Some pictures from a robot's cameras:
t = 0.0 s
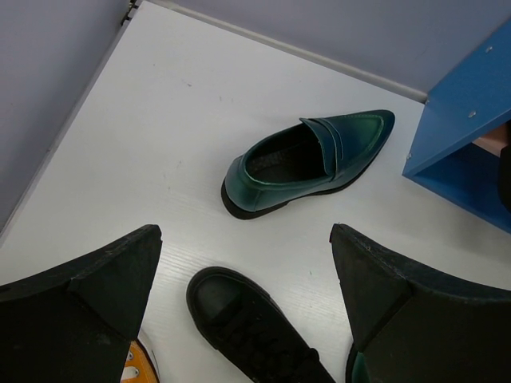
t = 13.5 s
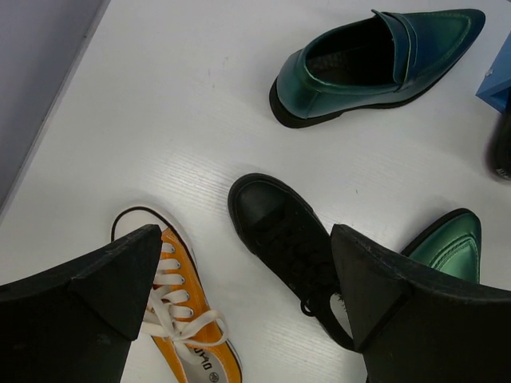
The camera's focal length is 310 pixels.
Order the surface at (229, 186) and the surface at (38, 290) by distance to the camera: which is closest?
The surface at (38, 290).
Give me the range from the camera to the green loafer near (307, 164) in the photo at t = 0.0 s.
43.7 cm.
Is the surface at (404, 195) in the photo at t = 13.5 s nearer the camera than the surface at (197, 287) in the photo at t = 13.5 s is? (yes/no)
No.
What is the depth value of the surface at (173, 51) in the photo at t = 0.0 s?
50.5 cm.
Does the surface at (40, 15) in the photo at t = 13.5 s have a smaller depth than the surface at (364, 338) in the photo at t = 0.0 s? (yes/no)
No.
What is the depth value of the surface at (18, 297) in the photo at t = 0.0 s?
6.5 cm.
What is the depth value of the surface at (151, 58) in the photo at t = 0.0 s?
49.4 cm.
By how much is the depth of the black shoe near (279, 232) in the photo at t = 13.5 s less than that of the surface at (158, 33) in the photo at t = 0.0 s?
16.8 cm.
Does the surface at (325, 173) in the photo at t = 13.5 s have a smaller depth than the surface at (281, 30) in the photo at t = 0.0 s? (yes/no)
Yes.
